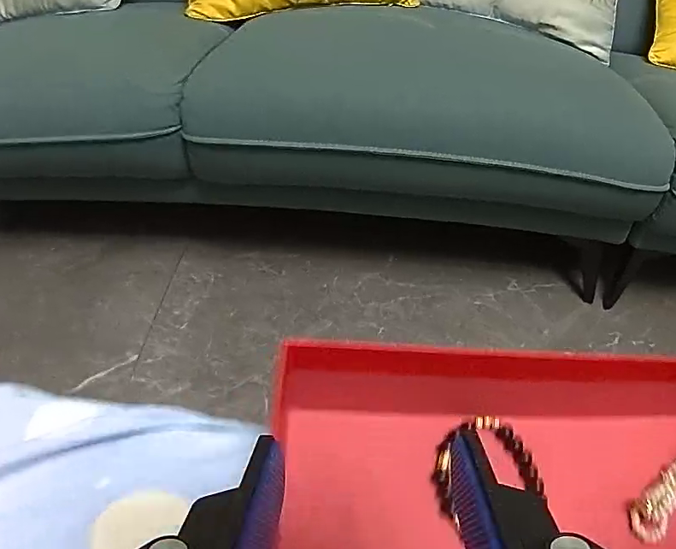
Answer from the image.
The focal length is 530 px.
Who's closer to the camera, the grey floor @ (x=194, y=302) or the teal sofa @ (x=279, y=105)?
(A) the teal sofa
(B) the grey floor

(A) the teal sofa

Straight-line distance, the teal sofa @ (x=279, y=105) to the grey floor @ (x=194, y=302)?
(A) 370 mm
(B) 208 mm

(A) 370 mm

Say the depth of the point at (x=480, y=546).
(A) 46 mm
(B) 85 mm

(B) 85 mm

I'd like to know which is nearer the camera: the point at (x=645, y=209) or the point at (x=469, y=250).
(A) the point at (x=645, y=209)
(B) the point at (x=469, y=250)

(A) the point at (x=645, y=209)

